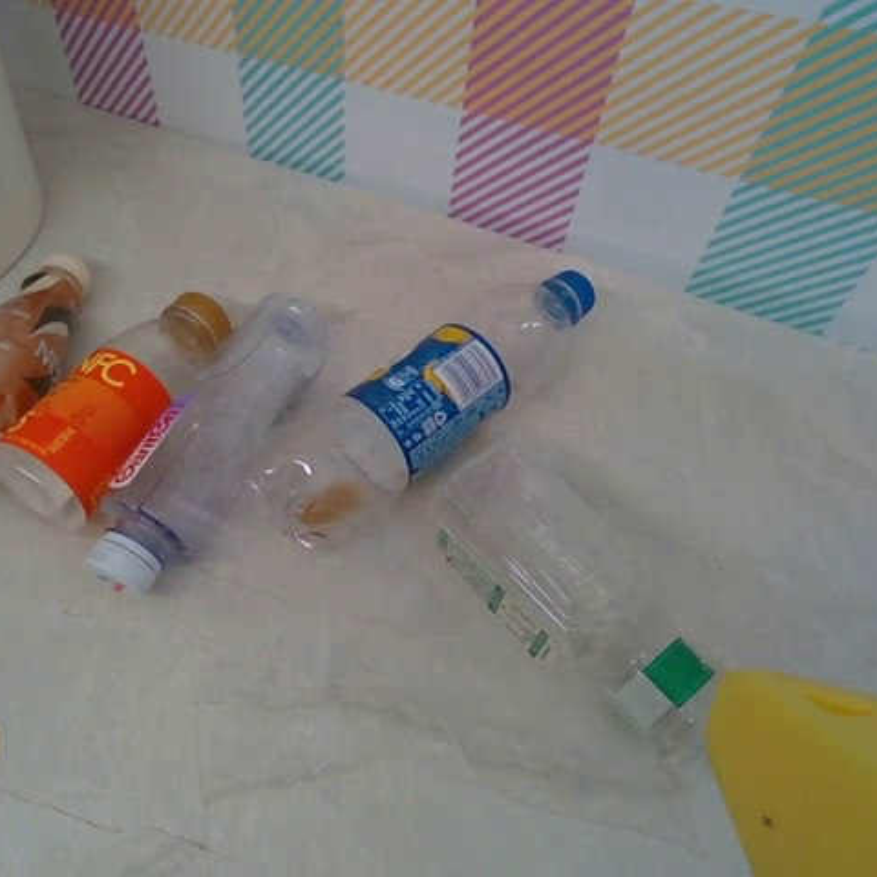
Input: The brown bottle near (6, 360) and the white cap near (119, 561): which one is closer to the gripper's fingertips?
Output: white cap
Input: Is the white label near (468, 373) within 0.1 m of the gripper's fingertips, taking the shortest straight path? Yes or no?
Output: no
